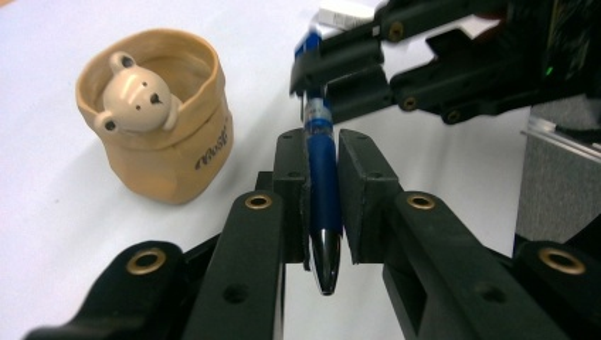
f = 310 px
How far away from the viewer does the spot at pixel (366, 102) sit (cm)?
14.1
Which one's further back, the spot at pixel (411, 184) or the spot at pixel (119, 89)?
spot at pixel (411, 184)
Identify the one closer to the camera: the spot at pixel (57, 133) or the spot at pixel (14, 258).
spot at pixel (14, 258)
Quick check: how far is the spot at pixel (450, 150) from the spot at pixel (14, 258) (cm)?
31.0
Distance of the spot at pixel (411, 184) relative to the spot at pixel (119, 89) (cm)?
19.5
